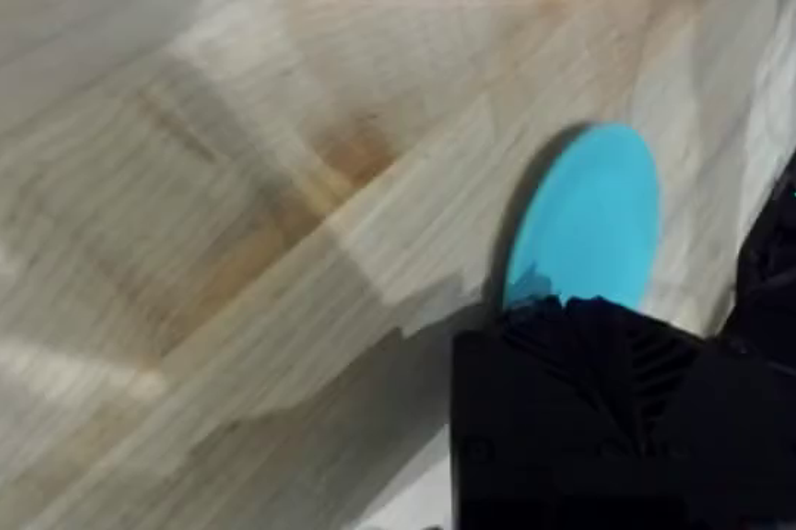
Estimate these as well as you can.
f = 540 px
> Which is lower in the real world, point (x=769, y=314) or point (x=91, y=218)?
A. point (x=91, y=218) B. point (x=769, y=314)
A
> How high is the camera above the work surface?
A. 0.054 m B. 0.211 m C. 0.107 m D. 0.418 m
C
